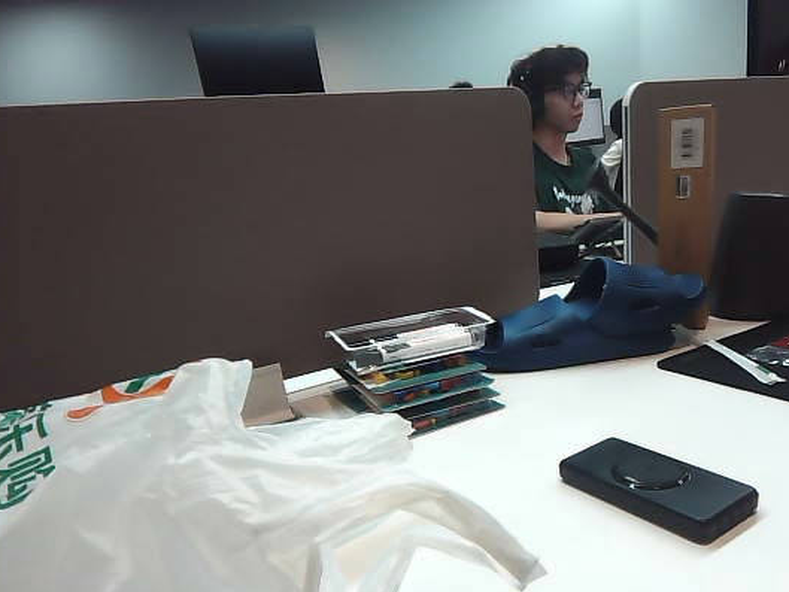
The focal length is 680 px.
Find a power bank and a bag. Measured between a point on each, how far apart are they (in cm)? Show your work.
Power bank: pixel (685, 498), depth ≈ 48.1 cm
Bag: pixel (190, 562), depth ≈ 25.8 cm
Difference in the image plane ≈ 25.8 cm
Depth difference = 48.1 − 25.8 = 22.3 cm
Straight-line distance = √(difference in the image plane² + depth difference²) = √(25.8² + 22.3²) = 34.1 cm
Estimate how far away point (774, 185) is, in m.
1.18
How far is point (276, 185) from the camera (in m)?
0.77
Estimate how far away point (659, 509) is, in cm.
47.8
